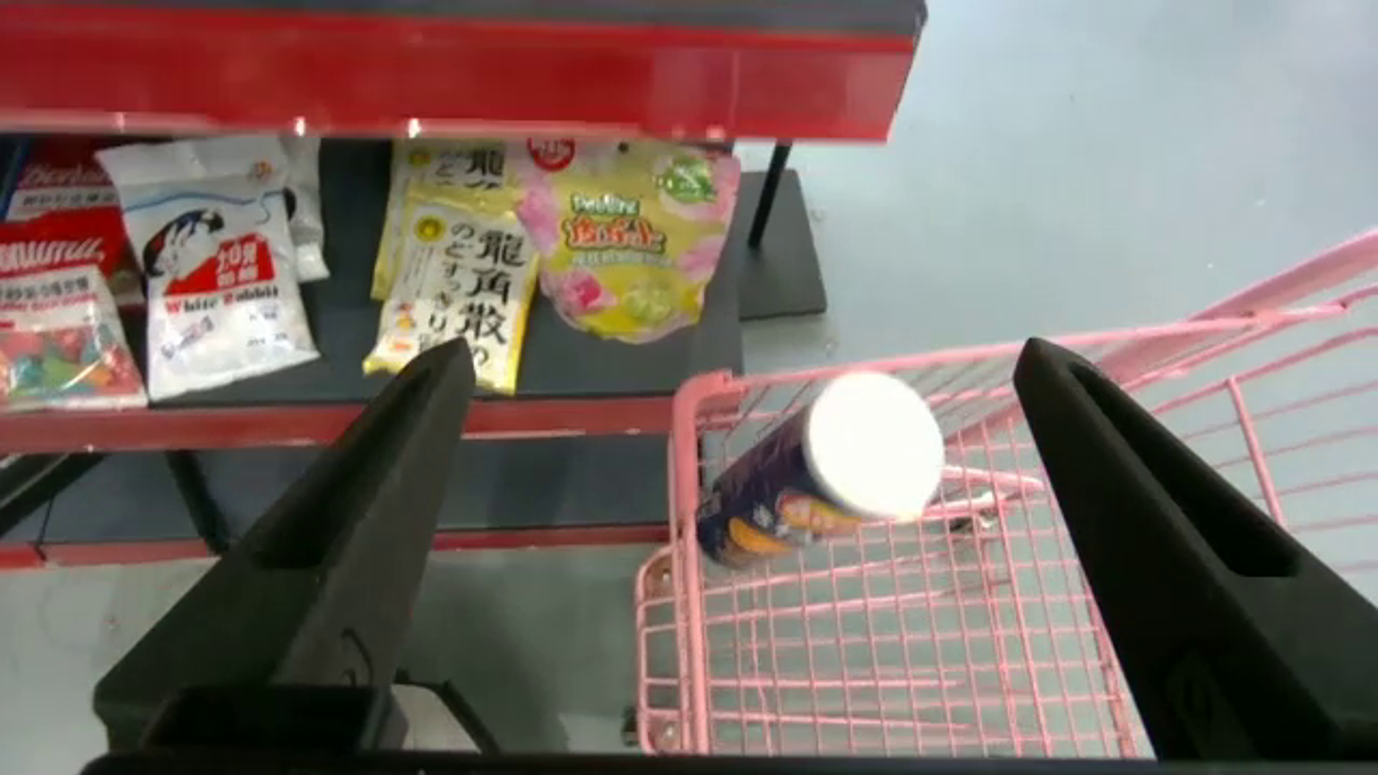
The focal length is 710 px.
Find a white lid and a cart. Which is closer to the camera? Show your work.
White lid: pixel (873, 438), depth: about 31.5 cm
Cart: pixel (907, 642), depth: about 105.7 cm
Comparison: 31.5 < 105.7
Closer to the camera: white lid
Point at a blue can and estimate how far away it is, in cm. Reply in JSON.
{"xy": [840, 472], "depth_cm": 30.9}
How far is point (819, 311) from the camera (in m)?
1.234
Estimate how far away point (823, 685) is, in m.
1.018
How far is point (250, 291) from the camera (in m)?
0.600
